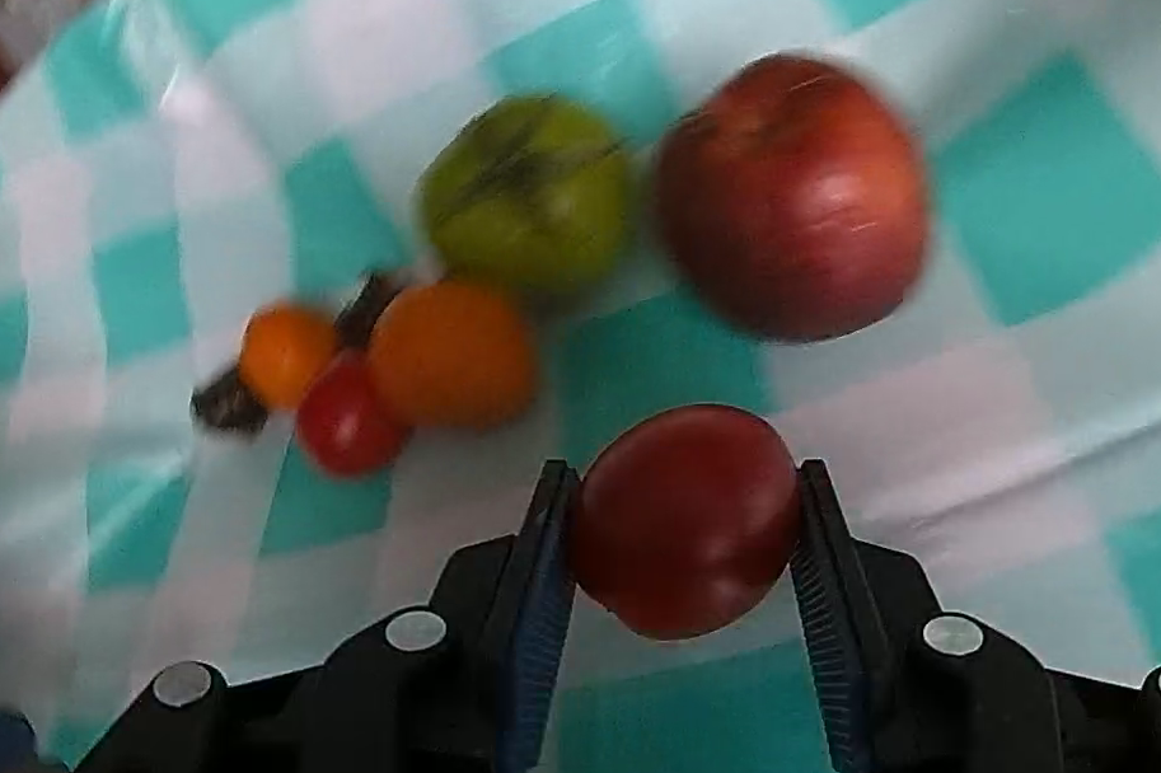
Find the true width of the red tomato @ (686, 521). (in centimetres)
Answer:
3.2 cm
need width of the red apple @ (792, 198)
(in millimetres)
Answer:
63 mm
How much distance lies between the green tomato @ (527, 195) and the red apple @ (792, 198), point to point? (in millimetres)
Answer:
79 mm
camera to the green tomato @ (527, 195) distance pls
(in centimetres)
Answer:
20.6 cm
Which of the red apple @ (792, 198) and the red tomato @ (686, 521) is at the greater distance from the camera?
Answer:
the red apple
